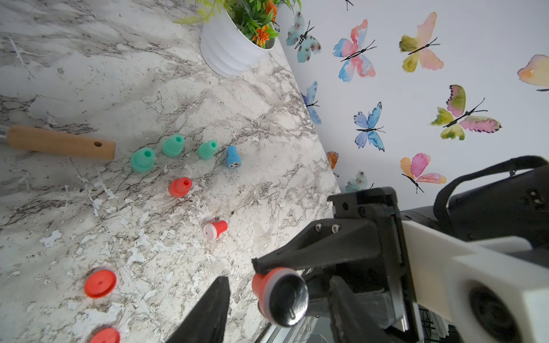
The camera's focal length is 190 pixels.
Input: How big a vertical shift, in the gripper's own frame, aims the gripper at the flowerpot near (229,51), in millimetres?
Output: 118 up
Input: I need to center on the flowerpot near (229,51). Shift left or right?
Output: left
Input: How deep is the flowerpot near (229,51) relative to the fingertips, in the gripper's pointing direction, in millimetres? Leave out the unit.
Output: 353
